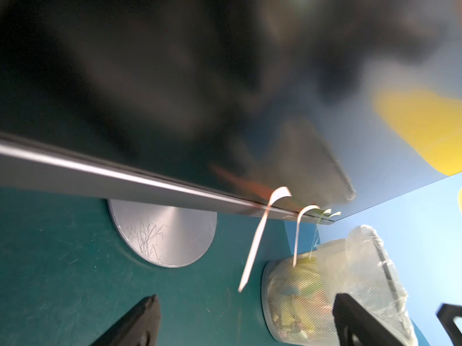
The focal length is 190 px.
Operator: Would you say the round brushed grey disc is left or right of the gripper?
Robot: Left
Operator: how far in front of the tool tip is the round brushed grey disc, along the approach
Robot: 6.3 in
